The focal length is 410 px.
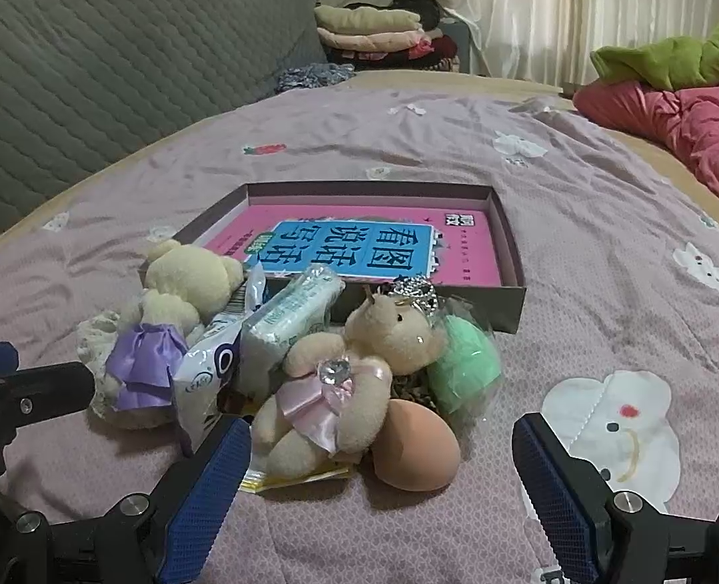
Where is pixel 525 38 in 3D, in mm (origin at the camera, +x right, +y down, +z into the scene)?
(1086, -1733, 2238)

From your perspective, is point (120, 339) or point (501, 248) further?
point (501, 248)

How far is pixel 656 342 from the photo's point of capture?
25.3 cm

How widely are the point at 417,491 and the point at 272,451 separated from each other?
7.2cm

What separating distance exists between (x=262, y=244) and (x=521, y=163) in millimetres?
397

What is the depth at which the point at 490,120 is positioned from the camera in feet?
2.503

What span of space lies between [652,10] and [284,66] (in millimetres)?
2520

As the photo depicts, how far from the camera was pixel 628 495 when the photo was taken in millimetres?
65

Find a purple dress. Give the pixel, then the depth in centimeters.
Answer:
(150,364), 19.5 centimeters

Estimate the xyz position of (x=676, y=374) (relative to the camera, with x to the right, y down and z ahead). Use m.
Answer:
(0.222, 0.056, 0.223)

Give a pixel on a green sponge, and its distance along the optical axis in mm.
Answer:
(462, 367), 202 mm

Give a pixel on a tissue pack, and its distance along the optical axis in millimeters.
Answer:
(292, 320), 210 millimeters

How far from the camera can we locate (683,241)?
37.3 centimetres

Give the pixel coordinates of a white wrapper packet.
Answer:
[212,377]

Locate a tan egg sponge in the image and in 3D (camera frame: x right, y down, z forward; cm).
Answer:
(416,447), at (2.4, 6.7, 16.8)

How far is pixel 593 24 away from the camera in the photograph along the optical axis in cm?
198.2

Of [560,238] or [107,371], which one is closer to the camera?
[107,371]

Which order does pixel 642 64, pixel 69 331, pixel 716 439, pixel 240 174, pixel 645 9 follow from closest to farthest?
pixel 716 439 → pixel 69 331 → pixel 240 174 → pixel 642 64 → pixel 645 9

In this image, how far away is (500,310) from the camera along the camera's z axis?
26.3 cm

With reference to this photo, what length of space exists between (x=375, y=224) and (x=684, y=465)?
0.355 metres

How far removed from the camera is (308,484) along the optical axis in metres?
0.187

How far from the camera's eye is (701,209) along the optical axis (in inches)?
17.96

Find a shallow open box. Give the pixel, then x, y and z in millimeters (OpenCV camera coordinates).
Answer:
[516, 290], at (101, -1, 254)
